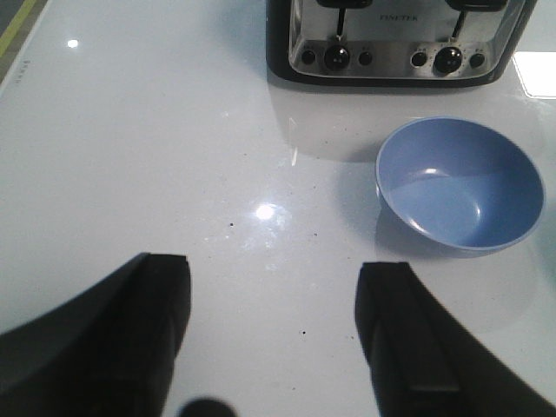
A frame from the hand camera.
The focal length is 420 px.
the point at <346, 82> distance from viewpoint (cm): 47.3
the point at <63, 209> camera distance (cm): 40.7
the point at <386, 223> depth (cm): 39.5
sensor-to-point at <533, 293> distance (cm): 35.6
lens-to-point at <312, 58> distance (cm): 45.5
